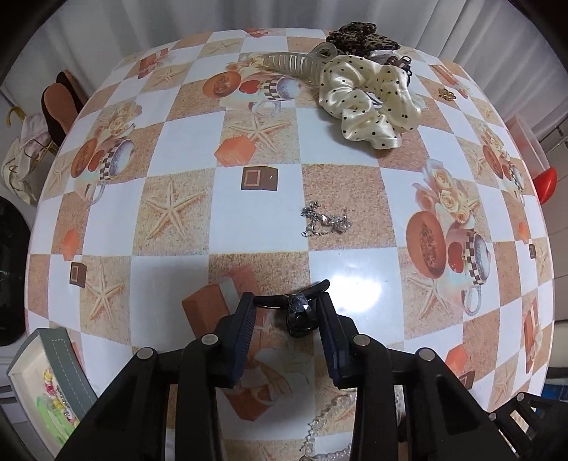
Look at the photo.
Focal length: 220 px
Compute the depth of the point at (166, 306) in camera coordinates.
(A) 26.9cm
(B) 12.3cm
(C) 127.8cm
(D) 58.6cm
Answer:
(B) 12.3cm
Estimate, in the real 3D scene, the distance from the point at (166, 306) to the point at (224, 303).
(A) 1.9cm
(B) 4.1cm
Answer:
(B) 4.1cm
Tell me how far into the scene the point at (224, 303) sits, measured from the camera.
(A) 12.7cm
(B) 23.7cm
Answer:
(A) 12.7cm
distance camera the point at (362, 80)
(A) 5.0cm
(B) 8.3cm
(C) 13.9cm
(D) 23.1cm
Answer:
(C) 13.9cm
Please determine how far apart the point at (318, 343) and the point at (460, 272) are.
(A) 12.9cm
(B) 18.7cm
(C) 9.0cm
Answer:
(A) 12.9cm
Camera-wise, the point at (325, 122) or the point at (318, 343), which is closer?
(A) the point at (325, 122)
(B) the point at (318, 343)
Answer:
(B) the point at (318, 343)
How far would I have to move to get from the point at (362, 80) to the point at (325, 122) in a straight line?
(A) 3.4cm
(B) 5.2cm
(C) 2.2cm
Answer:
(B) 5.2cm
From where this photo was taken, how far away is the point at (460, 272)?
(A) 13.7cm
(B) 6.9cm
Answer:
(A) 13.7cm
